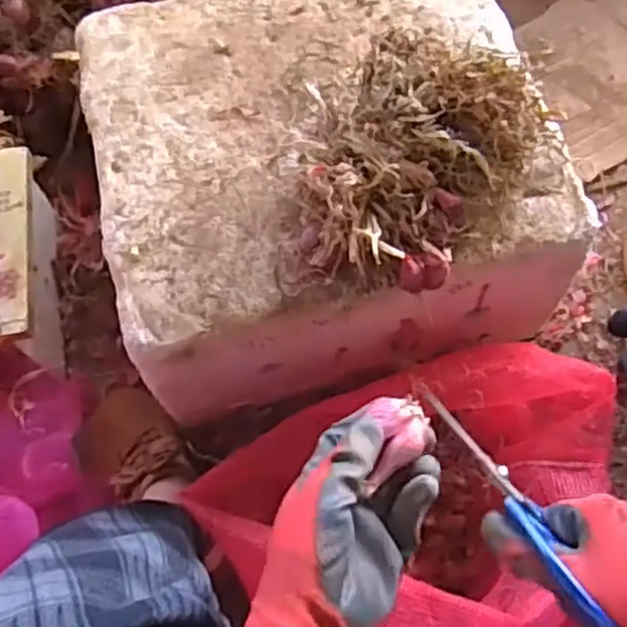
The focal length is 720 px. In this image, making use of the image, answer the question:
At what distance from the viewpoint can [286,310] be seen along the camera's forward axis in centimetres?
62.3

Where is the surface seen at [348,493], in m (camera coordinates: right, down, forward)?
(0.022, 0.096, 0.406)

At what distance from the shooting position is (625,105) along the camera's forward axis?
1055mm

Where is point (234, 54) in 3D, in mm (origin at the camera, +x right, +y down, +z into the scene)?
(-77, -267, 716)

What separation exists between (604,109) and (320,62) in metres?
0.56

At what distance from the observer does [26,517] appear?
0.70 m

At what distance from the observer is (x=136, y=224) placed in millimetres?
654

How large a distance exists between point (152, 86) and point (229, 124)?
0.296ft

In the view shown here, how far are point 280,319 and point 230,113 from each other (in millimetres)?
213

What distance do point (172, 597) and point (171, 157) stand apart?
39.3 cm

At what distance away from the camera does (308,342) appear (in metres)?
0.70

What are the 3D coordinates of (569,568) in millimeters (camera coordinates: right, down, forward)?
(149, 143, 413)

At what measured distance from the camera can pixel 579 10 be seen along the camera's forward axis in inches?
46.02

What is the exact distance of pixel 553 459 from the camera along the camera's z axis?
2.150 feet

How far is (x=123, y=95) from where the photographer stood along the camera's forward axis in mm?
702

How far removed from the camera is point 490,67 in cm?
58.4
